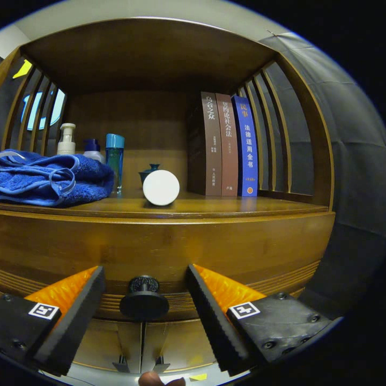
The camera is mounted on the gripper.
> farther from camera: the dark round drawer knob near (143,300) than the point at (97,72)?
no
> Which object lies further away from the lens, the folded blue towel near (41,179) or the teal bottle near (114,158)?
the teal bottle
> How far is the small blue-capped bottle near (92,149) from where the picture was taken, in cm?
33.7 cm
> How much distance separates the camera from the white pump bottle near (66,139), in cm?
30.1 cm
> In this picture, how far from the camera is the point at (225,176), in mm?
366 mm
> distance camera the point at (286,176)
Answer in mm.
312 mm
